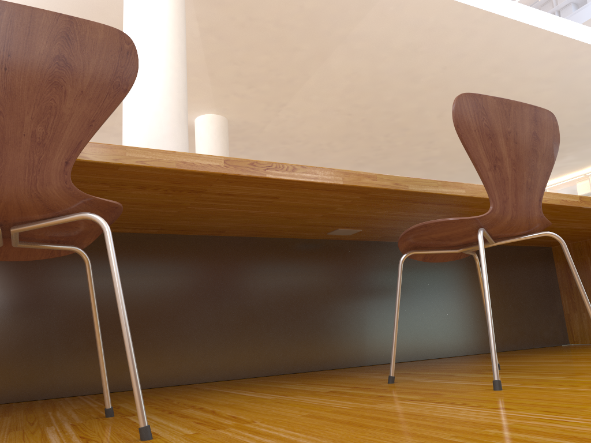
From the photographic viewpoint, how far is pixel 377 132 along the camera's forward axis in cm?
737

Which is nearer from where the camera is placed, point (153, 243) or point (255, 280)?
point (153, 243)

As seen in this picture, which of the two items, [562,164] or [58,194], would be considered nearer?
[58,194]

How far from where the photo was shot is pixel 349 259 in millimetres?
2313

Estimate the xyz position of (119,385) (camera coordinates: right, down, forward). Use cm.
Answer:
(-60, 56, 175)

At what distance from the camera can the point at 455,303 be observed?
2.55m

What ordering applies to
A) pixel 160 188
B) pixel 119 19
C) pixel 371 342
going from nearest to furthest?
pixel 160 188
pixel 371 342
pixel 119 19

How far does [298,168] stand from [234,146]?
6.24 metres

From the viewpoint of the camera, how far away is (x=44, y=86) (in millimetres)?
827

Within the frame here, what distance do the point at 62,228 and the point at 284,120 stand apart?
610 cm

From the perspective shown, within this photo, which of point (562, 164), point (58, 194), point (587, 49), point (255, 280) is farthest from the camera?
point (562, 164)

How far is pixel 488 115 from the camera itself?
1.26 m

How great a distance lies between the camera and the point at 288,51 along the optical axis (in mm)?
5340

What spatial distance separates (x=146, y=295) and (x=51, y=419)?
77cm

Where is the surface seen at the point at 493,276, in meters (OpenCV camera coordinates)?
(1.05, 0.29, 2.71)

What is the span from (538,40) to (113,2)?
4.20 m

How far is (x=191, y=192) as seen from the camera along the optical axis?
146cm

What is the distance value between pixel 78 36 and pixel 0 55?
126 mm

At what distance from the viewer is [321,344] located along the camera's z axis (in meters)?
2.15

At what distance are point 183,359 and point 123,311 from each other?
1.13 metres

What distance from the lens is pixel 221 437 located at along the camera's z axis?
2.44 ft

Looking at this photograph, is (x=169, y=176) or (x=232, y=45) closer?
(x=169, y=176)

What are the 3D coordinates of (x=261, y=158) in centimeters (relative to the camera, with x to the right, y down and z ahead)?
(-54, -99, 802)
